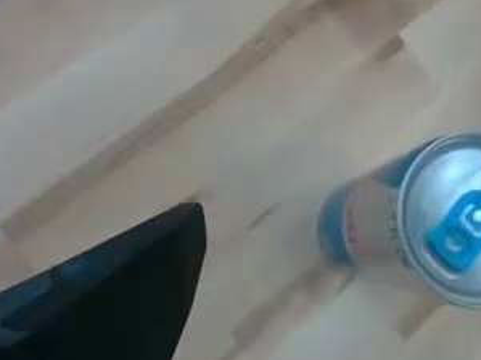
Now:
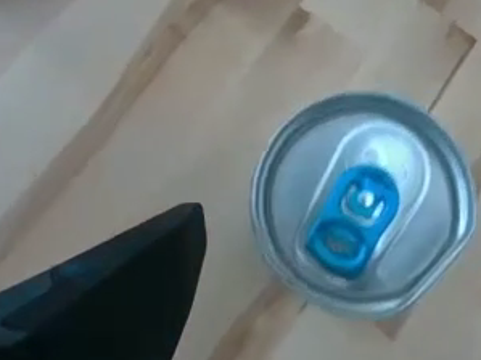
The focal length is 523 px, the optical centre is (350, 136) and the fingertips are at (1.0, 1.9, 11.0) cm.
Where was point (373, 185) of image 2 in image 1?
out of view
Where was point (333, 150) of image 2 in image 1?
[463, 173]
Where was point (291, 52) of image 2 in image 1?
[380, 72]
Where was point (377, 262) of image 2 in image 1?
[477, 265]
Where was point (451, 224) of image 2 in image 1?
out of view
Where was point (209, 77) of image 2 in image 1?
[307, 75]
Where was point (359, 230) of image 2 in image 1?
[470, 238]
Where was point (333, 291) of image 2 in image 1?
[438, 279]
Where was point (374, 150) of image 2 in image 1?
out of view
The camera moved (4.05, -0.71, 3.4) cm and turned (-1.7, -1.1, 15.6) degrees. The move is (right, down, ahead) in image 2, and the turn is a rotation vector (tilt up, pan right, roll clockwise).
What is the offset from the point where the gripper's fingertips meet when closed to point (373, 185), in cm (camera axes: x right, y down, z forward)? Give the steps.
Match in image 1: out of view, so can't triangulate
Estimated depth: about 11.6 cm
Right of the camera = (x - centre x) * depth / focal length = (373 - 350) * 11.6 / 523 = 0.5 cm
Down from the camera = (y - centre y) * depth / focal length = (185 - 136) * 11.6 / 523 = 1.1 cm
Offset = (right, down, depth) - fingertips = (0.5, 1.1, 11.6) - (1.0, 1.9, 11.0) = (-0.5, -0.8, 0.6) cm
Is that point where the fingertips would close? maybe
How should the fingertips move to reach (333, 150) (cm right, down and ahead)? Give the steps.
Match in image 1: (463, 173)
Lens distortion: small
Without the rotation = (463, 173) rotated by (1.7, 1.1, -15.6) degrees = (477, 125)
Shift in x = 477 - 333 = 144 px
Pixels from centre = 477 - 350 = 127 px
Depth = (focal length * move right - pixels from centre * move ahead) / shift = (523 * 4.05 - 127 * 3.4) / 144 = (2118.15 - 431.8) / 144 = 1686.35 / 144 = 11.7 cm
Right of the camera = (x - centre x) * depth / focal length = (333 - 350) * 11.7 / 523 = -0.4 cm
Down from the camera = (y - centre y) * depth / focal length = (150 - 136) * 11.7 / 523 = 0.3 cm
Offset = (right, down, depth) - fingertips = (-0.4, 0.3, 11.7) - (1.0, 1.9, 11.0) = (-1.4, -1.6, 0.7) cm
Is that point where the fingertips would close? maybe
